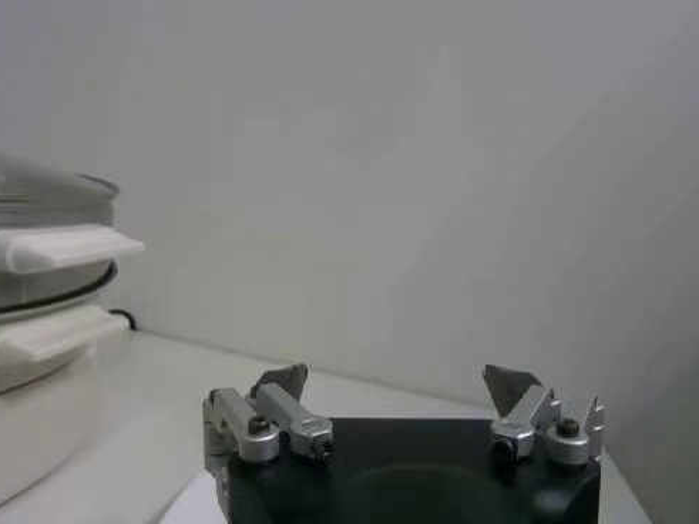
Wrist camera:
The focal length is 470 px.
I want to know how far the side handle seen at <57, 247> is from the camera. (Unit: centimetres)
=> Looking through the camera, the side handle seen at <57, 247> is about 28.9 centimetres away.
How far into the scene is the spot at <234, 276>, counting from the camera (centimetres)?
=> The spot at <234, 276> has a depth from the camera of 63.4 centimetres.
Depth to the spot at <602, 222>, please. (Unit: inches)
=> Seen from the camera, the spot at <602, 222> lies at a depth of 20.3 inches.
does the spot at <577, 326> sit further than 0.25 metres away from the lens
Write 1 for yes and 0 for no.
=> 1
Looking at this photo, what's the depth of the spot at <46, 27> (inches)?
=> The spot at <46, 27> has a depth from the camera of 25.5 inches.
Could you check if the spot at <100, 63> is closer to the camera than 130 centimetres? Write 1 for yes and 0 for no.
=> 1
